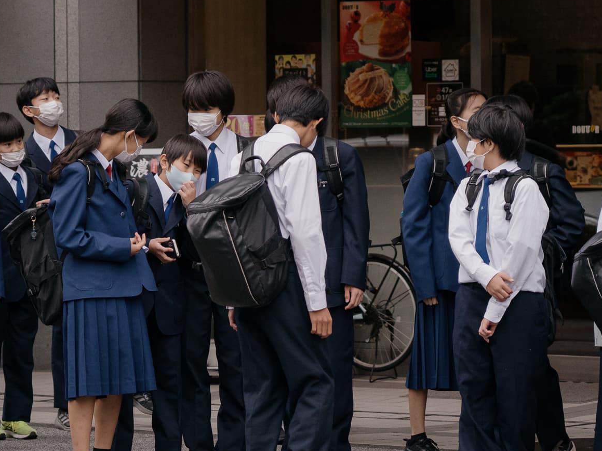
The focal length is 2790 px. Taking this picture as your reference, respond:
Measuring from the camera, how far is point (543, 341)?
12.6 meters

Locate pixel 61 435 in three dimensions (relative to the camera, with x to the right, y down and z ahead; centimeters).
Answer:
(-150, 131, 1739)

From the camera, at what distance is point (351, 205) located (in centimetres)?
1386

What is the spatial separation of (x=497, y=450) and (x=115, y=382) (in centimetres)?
192

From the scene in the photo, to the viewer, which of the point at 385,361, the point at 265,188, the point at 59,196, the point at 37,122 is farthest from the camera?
the point at 385,361

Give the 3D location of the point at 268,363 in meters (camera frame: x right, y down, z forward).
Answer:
(-0.13, 0.57, 11.60)

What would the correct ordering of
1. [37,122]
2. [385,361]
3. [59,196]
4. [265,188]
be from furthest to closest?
[385,361], [37,122], [59,196], [265,188]

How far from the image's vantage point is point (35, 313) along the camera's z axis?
57.6ft

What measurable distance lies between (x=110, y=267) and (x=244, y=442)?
66.9 inches

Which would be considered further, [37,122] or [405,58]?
[405,58]

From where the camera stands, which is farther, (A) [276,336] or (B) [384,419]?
(B) [384,419]

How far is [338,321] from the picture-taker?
1388 cm

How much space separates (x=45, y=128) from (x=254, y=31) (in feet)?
20.6

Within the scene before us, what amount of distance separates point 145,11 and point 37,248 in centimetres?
960

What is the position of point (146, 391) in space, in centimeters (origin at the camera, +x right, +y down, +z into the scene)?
(-75, 80, 1346)

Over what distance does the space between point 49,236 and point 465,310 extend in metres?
2.37

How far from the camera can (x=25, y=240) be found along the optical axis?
14046mm

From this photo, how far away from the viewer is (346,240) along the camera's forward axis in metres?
13.8

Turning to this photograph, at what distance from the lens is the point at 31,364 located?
17512mm

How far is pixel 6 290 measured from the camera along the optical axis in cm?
1711

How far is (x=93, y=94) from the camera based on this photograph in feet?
75.9

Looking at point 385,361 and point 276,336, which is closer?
point 276,336

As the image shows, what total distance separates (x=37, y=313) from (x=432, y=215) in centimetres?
219
